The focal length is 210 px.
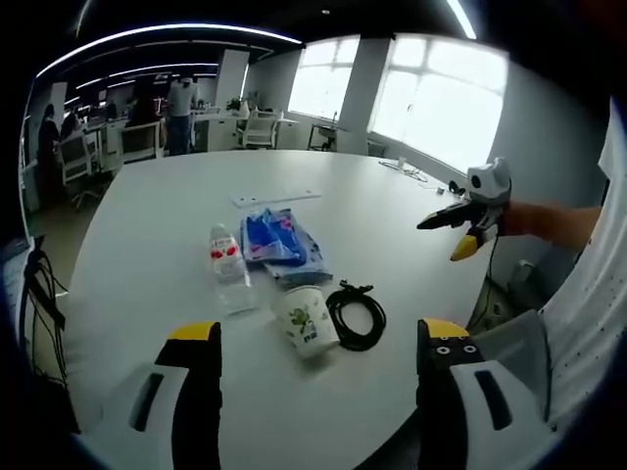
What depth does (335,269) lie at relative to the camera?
40.2 centimetres

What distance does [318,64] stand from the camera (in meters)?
3.147

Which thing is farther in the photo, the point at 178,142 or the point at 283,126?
the point at 283,126

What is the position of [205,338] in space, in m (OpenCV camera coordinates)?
(-0.054, 0.050, 0.078)

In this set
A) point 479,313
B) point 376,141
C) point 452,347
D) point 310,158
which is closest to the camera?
point 452,347

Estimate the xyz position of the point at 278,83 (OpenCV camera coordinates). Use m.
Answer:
(-1.022, -3.747, 4.149)

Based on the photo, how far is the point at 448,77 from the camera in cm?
162.7

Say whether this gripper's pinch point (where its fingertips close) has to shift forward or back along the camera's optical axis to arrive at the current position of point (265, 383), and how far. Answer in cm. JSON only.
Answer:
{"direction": "forward", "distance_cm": 7.1}

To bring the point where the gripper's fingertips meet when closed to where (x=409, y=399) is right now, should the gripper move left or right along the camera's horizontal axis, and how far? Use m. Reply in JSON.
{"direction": "right", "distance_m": 0.130}

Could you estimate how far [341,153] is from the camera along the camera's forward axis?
1.583m

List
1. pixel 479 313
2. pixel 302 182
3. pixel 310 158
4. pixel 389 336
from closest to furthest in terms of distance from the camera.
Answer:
pixel 389 336 → pixel 302 182 → pixel 310 158 → pixel 479 313

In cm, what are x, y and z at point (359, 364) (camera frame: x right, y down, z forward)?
(5.6, 18.5, 24.2)

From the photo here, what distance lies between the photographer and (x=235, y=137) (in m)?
2.820

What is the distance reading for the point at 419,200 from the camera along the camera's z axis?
0.950m

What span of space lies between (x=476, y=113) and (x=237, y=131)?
332.1cm

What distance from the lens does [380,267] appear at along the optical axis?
43.7 cm

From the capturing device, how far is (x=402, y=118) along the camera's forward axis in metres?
2.349

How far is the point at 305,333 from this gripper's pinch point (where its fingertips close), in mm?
119

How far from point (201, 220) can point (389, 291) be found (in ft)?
1.451

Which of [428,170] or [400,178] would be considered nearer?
[400,178]

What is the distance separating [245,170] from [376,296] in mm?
660

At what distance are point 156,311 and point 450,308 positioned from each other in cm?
55.0

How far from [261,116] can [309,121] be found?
4.191 feet

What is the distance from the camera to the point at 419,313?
0.340 m

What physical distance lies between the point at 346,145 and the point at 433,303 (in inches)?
59.81

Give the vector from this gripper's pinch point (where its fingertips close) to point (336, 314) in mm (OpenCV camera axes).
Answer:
(29, 77, 178)

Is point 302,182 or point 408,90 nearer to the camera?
point 302,182
